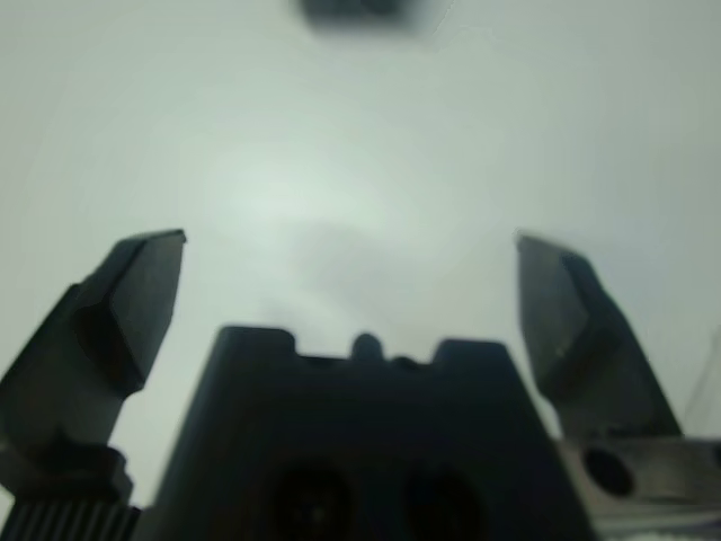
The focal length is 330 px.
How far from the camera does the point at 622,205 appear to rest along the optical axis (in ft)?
0.416

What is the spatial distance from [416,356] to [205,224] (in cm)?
12.0

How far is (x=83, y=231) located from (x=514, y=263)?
222 millimetres

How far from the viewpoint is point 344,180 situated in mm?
154

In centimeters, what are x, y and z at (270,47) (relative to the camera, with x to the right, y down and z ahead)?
(-3.6, -11.5, 17.0)

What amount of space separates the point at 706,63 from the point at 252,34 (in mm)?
204

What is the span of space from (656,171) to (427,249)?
91 millimetres

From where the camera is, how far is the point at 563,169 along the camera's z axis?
0.133 metres

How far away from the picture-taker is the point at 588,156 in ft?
0.433

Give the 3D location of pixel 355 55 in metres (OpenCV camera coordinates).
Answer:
(0.007, -0.104, 0.159)

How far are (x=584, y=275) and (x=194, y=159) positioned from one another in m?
0.176

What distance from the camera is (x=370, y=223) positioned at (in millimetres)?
149

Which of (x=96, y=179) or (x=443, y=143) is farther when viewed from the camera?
(x=96, y=179)

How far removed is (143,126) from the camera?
0.605 ft

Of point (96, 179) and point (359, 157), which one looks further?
point (96, 179)

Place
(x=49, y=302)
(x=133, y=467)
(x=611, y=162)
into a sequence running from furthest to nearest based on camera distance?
(x=49, y=302)
(x=133, y=467)
(x=611, y=162)

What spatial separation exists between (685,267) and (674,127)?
0.181 feet

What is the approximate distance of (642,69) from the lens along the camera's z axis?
130mm

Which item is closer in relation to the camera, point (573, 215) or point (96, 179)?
point (573, 215)

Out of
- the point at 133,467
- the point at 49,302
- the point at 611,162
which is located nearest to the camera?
the point at 611,162

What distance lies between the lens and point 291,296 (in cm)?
15.4

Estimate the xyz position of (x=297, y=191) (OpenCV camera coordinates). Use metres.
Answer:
(-0.020, -0.039, 0.159)

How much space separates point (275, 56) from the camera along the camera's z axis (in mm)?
169
